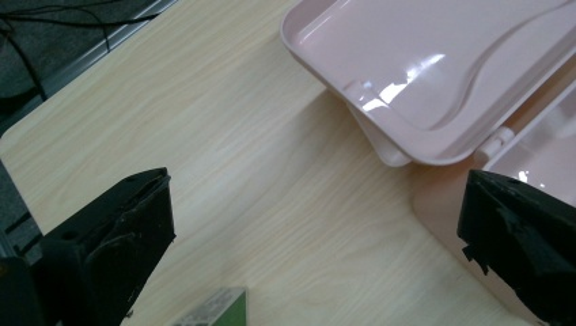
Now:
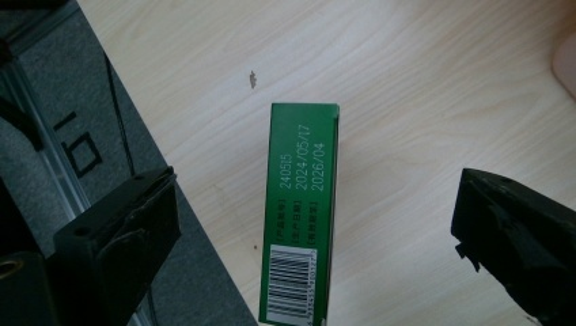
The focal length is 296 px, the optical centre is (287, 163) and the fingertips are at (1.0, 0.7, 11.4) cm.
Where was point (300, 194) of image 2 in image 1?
out of view
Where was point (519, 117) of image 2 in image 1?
[397, 253]
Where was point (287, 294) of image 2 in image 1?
out of view
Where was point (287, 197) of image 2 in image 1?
out of view
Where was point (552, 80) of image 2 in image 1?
[415, 220]
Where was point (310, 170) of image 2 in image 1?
out of view
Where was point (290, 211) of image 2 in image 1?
out of view
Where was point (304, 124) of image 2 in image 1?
out of view
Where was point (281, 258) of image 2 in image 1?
out of view
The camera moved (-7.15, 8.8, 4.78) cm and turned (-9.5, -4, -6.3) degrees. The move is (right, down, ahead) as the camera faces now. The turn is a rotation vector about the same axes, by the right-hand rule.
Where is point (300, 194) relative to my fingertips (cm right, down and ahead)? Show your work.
Match in image 1: out of view, so can't triangulate
Depth ≈ 11.9 cm
Right of the camera = (x − centre x) × depth ÷ focal length = (300 − 287) × 11.9 ÷ 296 = 0.5 cm
Down from the camera = (y − centre y) × depth ÷ focal length = (194 − 163) × 11.9 ÷ 296 = 1.2 cm
Offset = (right, down, depth) − fingertips = (0.5, 1.2, 11.9) − (1.0, 0.7, 11.4) = (-0.5, 0.5, 0.5) cm
Is that point where the fingertips would close? yes
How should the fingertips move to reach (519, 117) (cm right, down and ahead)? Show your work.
Match in image 1: (397, 253)
Lens distortion: small
With the camera's turn undone = (397, 253) rotated by (9.5, 4, 6.3) degrees = (408, 216)
Parallax in x = 408 − 519 = -111 px
Pixels from centre = 408 − 287 = 121 px
Depth = (focal length × move right − pixels from centre × move ahead) ÷ parallax = (296 × (-7.15) − 121 × 4.78) ÷ (-111) = (-2116.4 − 578.38) ÷ (-111) = -2694.78 ÷ (-111) = 24.3 cm
Right of the camera ≈ 19.3 cm
Down from the camera ≈ -3.8 cm
Offset = (right, down, depth) − fingertips = (19.3, -3.8, 24.3) − (1.0, 0.7, 11.4) = (18.3, -4.5, 12.9) cm
Is that point where the fingertips would close? no
